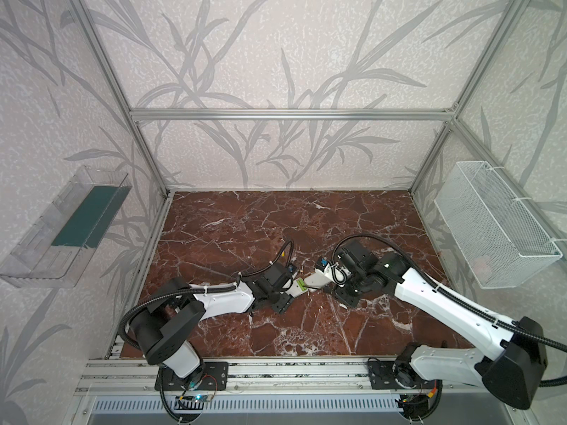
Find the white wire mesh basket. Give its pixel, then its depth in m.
(500, 241), 0.651 m
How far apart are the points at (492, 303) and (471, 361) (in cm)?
46.1
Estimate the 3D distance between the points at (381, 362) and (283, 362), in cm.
29.0
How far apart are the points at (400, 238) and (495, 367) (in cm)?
69.4
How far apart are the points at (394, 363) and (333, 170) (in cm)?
79.6
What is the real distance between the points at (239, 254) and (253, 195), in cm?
32.6
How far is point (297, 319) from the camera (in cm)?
86.7
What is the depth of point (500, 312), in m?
0.807
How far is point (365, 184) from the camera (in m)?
1.284
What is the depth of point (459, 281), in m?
0.986
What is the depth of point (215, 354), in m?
0.798
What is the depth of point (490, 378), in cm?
43.8
